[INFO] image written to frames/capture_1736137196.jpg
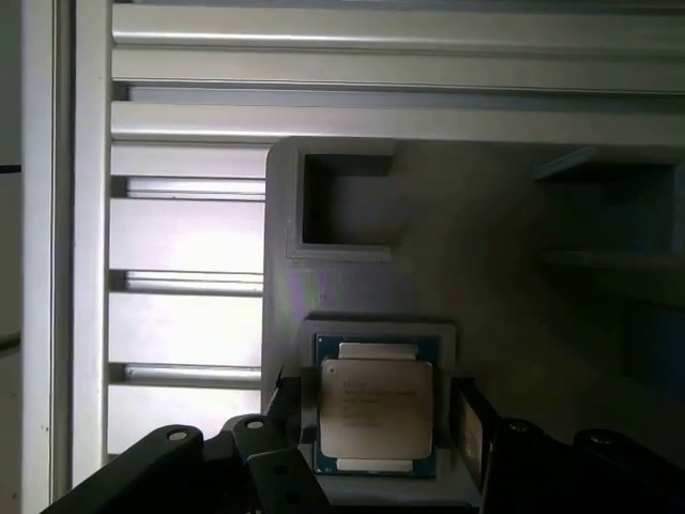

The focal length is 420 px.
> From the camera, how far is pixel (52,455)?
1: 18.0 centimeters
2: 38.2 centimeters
1: 18.0 centimeters
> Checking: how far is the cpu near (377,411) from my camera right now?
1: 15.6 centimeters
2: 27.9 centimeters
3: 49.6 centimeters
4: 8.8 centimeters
1: 15.6 centimeters
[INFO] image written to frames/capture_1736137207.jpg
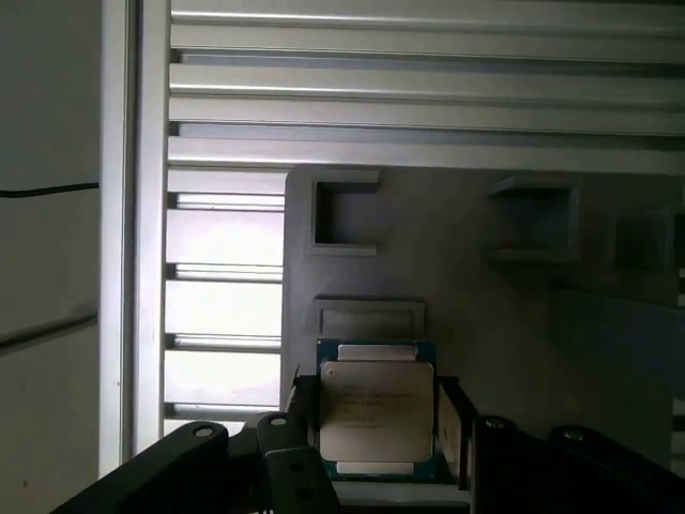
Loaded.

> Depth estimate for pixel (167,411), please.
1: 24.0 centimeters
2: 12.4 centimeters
1: 24.0 centimeters
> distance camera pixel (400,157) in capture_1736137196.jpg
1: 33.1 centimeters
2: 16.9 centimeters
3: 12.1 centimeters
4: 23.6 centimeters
2: 16.9 centimeters
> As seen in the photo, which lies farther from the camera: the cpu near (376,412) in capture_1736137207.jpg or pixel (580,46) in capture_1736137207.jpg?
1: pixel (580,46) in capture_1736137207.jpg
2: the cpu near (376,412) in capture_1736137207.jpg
1: pixel (580,46) in capture_1736137207.jpg
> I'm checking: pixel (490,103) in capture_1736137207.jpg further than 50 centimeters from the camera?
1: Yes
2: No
2: No
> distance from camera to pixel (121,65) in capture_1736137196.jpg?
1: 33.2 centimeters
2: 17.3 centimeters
2: 17.3 centimeters
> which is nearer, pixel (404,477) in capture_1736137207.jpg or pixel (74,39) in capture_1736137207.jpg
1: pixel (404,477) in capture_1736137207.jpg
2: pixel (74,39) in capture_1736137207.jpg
1: pixel (404,477) in capture_1736137207.jpg
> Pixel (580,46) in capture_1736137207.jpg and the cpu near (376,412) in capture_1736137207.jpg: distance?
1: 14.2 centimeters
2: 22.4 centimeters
2: 22.4 centimeters
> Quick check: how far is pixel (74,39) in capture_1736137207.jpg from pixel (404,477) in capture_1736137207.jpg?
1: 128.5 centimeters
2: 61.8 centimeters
1: 128.5 centimeters
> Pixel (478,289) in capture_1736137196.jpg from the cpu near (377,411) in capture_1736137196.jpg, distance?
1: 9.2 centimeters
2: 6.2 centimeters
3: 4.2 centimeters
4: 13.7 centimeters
2: 6.2 centimeters
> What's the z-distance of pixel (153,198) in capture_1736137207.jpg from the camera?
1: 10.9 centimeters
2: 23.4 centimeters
2: 23.4 centimeters
